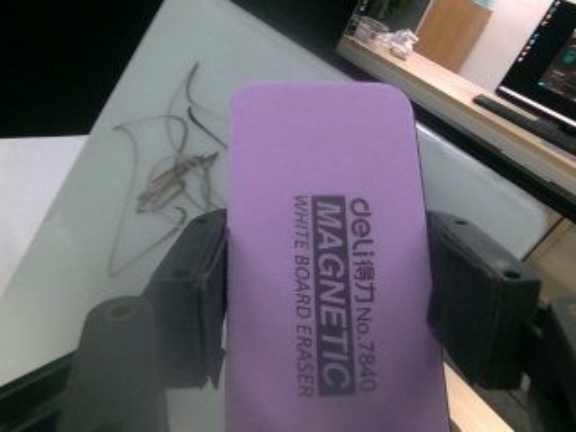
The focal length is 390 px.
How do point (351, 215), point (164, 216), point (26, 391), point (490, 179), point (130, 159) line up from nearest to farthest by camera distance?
point (26, 391) → point (351, 215) → point (490, 179) → point (164, 216) → point (130, 159)

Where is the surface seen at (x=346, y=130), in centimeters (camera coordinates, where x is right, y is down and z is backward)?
(1.3, -1.9, -8.9)

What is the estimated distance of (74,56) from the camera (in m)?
0.938

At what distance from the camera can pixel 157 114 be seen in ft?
0.675

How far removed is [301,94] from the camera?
91 mm

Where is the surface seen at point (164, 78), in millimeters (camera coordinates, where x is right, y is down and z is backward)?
(-65, -73, -206)

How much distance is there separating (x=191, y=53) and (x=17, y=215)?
0.314 m

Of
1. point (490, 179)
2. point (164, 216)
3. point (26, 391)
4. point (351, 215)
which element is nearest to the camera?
point (26, 391)

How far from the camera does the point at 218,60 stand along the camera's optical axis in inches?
7.37

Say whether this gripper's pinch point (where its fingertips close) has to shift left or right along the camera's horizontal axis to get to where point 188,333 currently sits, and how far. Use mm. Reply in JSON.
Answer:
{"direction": "left", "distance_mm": 27}

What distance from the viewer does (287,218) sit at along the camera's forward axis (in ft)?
0.276

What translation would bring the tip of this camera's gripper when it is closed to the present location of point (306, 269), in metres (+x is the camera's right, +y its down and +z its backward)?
(-0.006, 0.003, 0.031)

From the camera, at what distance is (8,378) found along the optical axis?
0.822 feet

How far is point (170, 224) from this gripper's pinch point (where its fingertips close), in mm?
103

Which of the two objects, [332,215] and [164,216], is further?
[164,216]

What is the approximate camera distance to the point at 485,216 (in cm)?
12.6

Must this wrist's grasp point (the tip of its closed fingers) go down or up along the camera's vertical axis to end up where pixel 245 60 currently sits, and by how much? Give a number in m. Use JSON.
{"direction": "up", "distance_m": 0.080}

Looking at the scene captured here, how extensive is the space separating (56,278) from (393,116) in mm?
228

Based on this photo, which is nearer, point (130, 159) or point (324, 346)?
point (324, 346)

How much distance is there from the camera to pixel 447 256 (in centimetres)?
7.8

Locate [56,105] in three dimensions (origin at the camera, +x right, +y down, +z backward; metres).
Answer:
(-0.580, -0.278, -0.978)

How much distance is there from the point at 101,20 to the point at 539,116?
1624mm

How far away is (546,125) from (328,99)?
182.6cm

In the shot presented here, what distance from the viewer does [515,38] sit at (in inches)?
154.38

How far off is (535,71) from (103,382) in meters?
1.909

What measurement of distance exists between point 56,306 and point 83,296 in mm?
27

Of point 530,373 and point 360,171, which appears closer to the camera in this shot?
point 530,373
